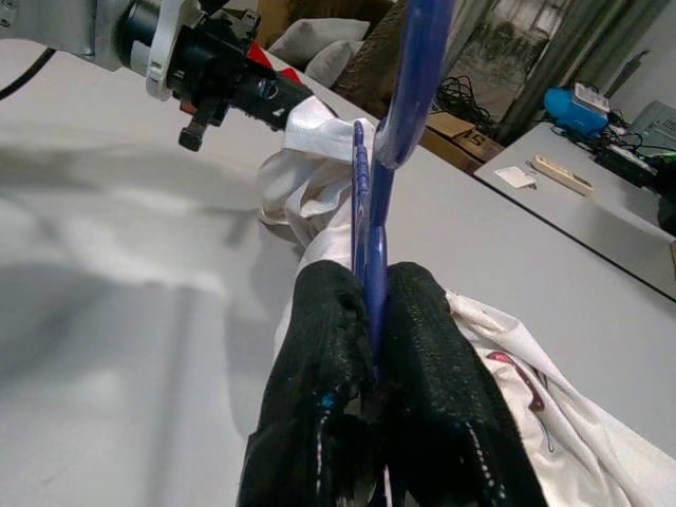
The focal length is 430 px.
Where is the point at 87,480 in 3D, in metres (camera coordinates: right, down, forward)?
(-0.112, 0.103, 0.192)

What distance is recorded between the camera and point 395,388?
64 mm

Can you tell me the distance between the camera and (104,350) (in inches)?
9.43

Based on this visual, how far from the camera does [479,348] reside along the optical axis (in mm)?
312

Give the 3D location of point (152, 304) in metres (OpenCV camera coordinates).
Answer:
(-0.118, 0.034, 0.272)

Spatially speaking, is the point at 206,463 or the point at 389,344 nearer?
the point at 389,344

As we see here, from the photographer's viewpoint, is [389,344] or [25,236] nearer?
[389,344]

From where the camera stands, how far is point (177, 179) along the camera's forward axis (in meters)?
0.38

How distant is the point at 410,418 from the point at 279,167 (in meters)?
0.26

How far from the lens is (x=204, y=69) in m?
0.25

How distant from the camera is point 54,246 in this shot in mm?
280

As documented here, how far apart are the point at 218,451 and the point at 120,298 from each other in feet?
0.38

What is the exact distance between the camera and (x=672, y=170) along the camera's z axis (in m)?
1.00

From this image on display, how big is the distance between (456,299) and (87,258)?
0.860 ft

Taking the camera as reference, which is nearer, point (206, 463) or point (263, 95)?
point (206, 463)

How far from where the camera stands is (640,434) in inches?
13.48
